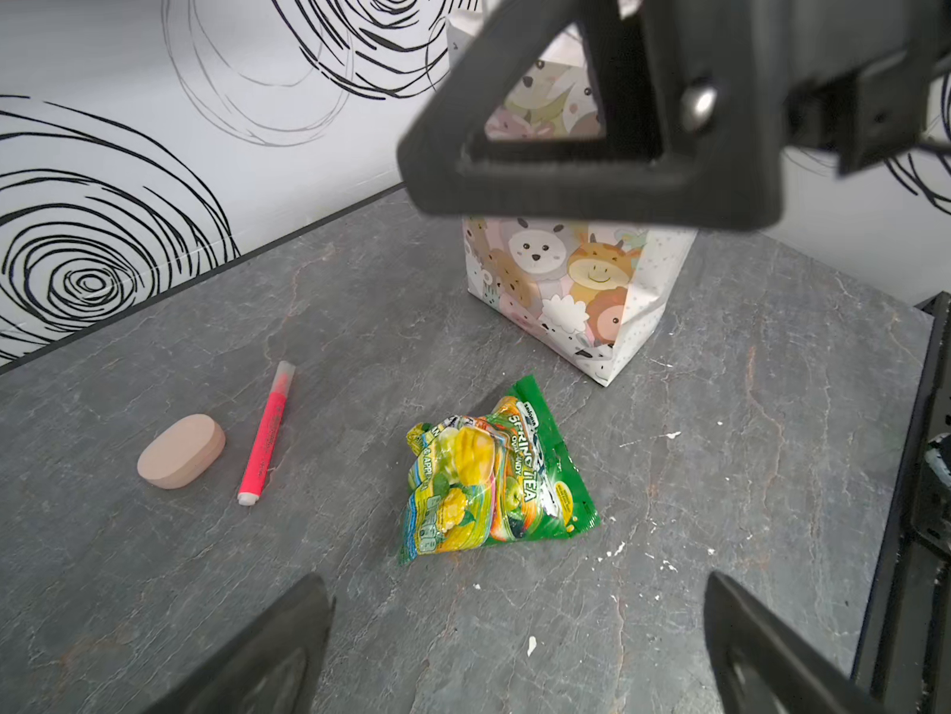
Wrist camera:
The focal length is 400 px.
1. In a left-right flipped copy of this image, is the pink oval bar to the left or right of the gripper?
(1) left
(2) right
2
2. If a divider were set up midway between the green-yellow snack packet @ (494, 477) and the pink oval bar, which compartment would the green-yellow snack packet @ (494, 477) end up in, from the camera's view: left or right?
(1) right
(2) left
1
